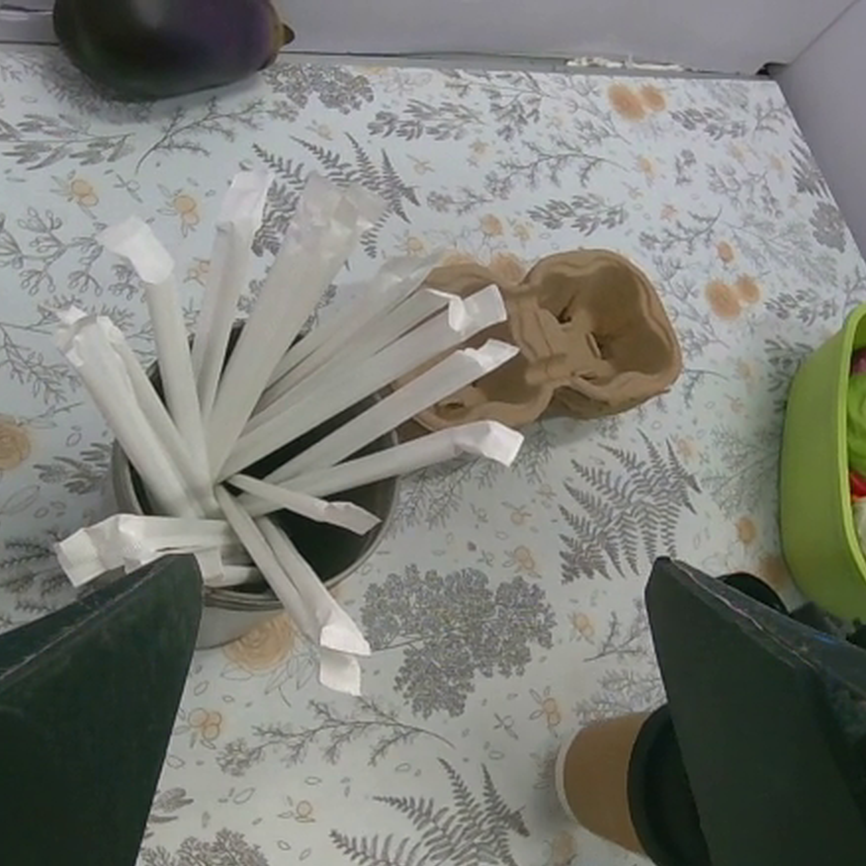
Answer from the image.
L/R of the eggplant w.r.t. gripper	Left
estimated depth of the eggplant	17 inches
